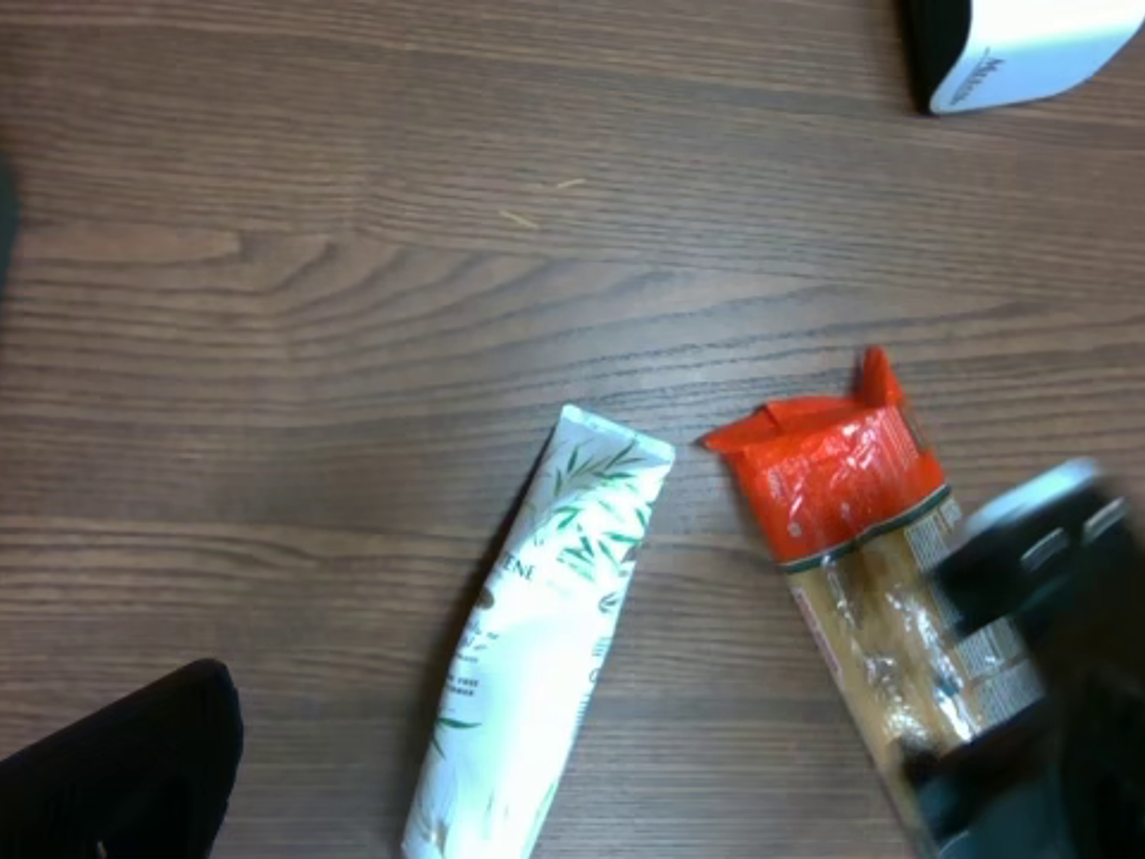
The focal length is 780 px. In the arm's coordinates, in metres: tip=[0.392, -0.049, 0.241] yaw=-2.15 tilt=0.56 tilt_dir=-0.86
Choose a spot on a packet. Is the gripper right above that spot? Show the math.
Packet: at (535, 640)
Where the gripper would land: (547, 562)
Offset right in the picture ~ -0.004 m
Offset up in the picture ~ -0.030 m
Picture right, in the arm's axes = (cos(yaw), sin(yaw)) = (cos(-2.15), sin(-2.15)) = (-0.547, -0.837)
Picture up, in the arm's axes = (-sin(yaw), cos(yaw)) = (0.837, -0.547)
Move = offset right * picture right + offset up * picture up = -0.004 * (-0.547, -0.837) + (-0.030) * (0.837, -0.547) = (-0.023, 0.020) m
Goal = tip + move = (0.392, -0.049) + (-0.023, 0.020) = (0.369, -0.029) m
Distance to move = sqrt((-0.023)**2 + 0.020**2) = 0.030 m
Lined up (within 0.02 m)? 0.030 >= 0.02, so no
